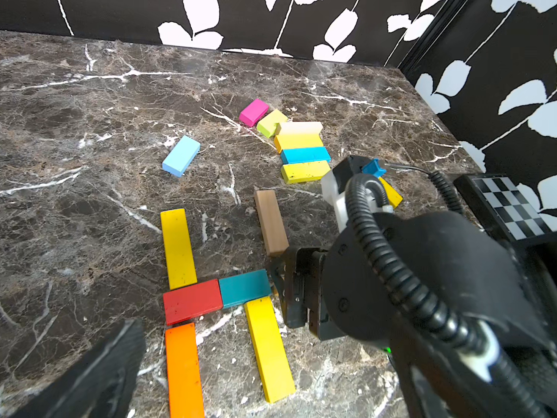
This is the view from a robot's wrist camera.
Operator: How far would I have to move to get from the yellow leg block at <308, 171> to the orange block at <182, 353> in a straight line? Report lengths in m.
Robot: ~0.30 metres.
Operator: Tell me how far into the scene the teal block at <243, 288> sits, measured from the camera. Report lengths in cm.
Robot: ~30 centimetres.
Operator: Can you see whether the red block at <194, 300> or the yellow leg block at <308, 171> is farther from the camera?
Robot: The yellow leg block.
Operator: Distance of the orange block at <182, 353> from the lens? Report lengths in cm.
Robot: ~25 centimetres.
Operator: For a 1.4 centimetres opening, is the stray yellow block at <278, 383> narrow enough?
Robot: No.
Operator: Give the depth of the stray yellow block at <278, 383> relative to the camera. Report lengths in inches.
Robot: ~10 inches.
